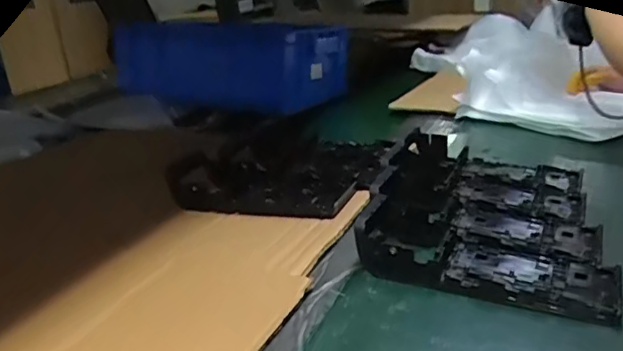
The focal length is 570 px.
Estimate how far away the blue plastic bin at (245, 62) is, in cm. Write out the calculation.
Edge pixels: (114, 60), (347, 63)
Physical size ≈ 44.9 cm
Size in pixels = √((347 − 114)² + (63 − 60)²) = 233 px
Depth = focal length × physical size ÷ size in pixels = 570 × 44.9 ÷ 233 = 109.8 cm
